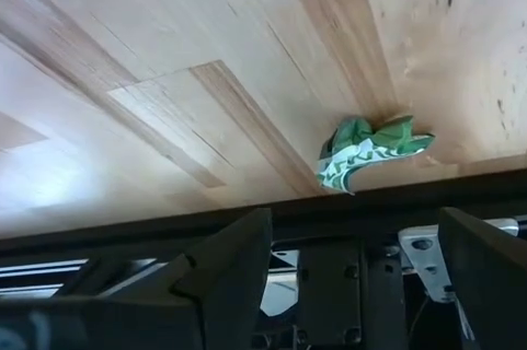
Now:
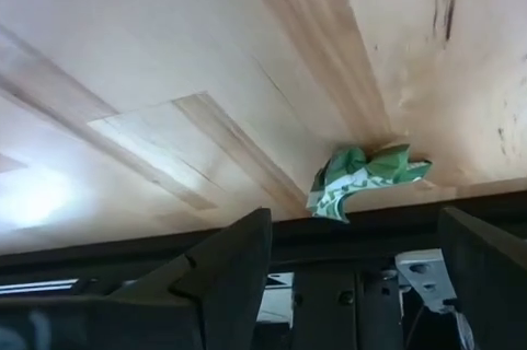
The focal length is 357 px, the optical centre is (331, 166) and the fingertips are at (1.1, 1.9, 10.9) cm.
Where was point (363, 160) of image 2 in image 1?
[369, 132]
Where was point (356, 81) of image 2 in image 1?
[364, 50]
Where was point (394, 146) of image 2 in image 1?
[399, 117]
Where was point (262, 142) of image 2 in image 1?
[273, 115]
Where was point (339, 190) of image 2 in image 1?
[344, 163]
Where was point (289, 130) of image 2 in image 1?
[299, 102]
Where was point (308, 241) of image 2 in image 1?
[313, 218]
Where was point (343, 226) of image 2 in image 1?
[348, 202]
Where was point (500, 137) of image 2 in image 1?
[499, 109]
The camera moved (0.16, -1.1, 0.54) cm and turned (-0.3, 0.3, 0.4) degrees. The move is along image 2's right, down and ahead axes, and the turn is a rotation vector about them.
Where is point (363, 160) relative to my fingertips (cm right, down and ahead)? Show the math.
Same point in image 1: (369, 132)
Lens distortion: small
Corrected for the turn = (369, 132) rotated by (0.3, -0.3, -0.4) degrees = (367, 130)
Parallax in y = 130 - 160 = -30 px
Pixels from centre = 130 - 166 = -36 px
Depth = (focal length * move down - pixels from centre * move ahead) / parallax = (357 * (-1.1) - (-36) * 0.54) / (-30) = (-392.7 - (-19.44)) / (-30) = -373.26 / (-30) = 12.4 cm
Right of the camera = (x - centre x) * depth / focal length = (363 - 331) * 12.4 / 357 = 1.1 cm
Down from the camera = (y - centre y) * depth / focal length = (160 - 166) * 12.4 / 357 = -0.2 cm
Offset = (right, down, depth) - fingertips = (1.1, -0.2, 12.4) - (1.1, 1.9, 10.9) = (0.0, -2.1, 1.5) cm
Between the fingers? no
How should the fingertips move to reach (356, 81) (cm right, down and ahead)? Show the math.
Same point in image 1: (364, 50)
Lens distortion: small
Corrected for the turn = (364, 50) rotated by (0.3, -0.3, -0.4) degrees = (361, 48)
Parallax in y = 48 - 81 = -33 px
Pixels from centre = 48 - 166 = -118 px
Depth = (focal length * move down - pixels from centre * move ahead) / parallax = (357 * (-1.1) - (-118) * 0.54) / (-33) = (-392.7 - (-63.72)) / (-33) = -328.98 / (-33) = 10.0 cm
Right of the camera = (x - centre x) * depth / focal length = (356 - 331) * 10.0 / 357 = 0.7 cm
Down from the camera = (y - centre y) * depth / focal length = (81 - 166) * 10.0 / 357 = -2.4 cm
Offset = (right, down, depth) - fingertips = (0.7, -2.4, 10.0) - (1.1, 1.9, 10.9) = (-0.4, -4.3, -0.9) cm
Between the fingers? no
